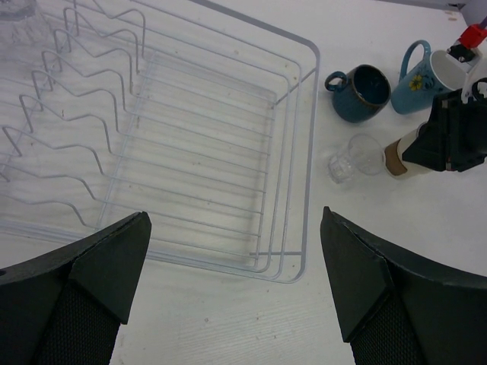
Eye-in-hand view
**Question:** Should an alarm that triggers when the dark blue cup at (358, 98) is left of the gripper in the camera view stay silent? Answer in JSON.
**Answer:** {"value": "yes"}

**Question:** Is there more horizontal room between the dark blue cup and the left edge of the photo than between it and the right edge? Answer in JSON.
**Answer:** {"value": "yes"}

